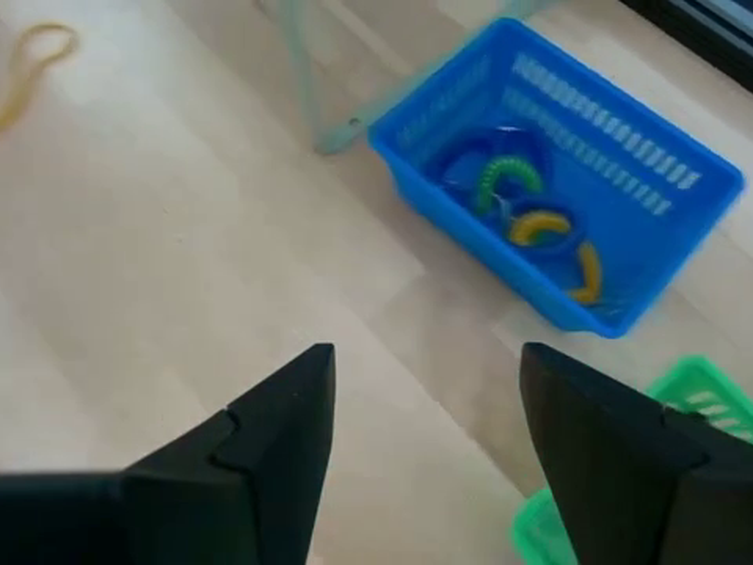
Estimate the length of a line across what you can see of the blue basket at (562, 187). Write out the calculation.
Physical size ≈ 15.6 cm
Edges: (438, 64), (672, 276)
Size in pixels = √((672 - 438)² + (276 - 64)²) = 316 px
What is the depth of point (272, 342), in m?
0.278
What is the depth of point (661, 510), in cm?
6.3
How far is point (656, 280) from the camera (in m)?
0.226
